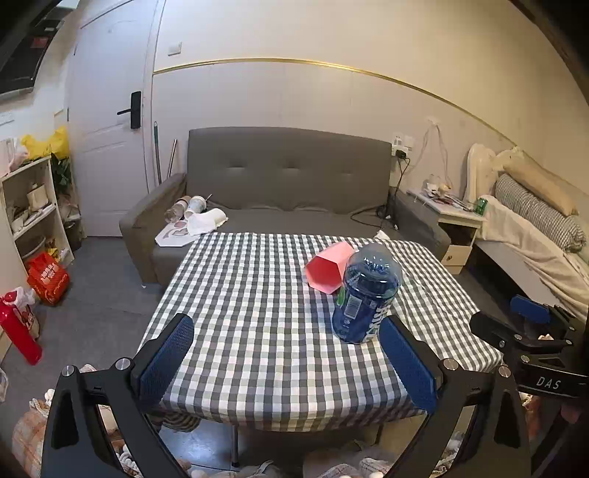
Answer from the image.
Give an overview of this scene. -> A table with a black and white checked cloth stands in the middle of a room, holding a pink cup-like object and a large plastic bottle. Behind it is a grey sofa with papers and cups on one end, with a white door and shelf to the left and a nightstand and bed to the right. Black gripper parts with blue pads reach in from the bottom and right edges.
Is the grey sofa at (286, 191) or is point (319, 304) the farther one from the camera? Tell me briefly. -> The grey sofa at (286, 191) sits farther back.
How far is the pink cup at (327, 267) from where the picture was taken? Tell me briefly. -> It's 0.348 m away.
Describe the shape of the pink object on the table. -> It is a faceted cup-like shape with flat angled sides and an open end.
Let me check the distance from the pink cup at (327, 267) to the grey sofa at (286, 191). Tell me briefly. -> That's roughly 0.911 m.
What's the camera's distance to the checked table at (258, 313)? Tell me briefly. -> Roughly 0.316 m from the viewpoint.
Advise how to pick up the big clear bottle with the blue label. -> Close the gripper gently around the sides of its body and keep it level, since thin plastic can dent if squeezed hard.
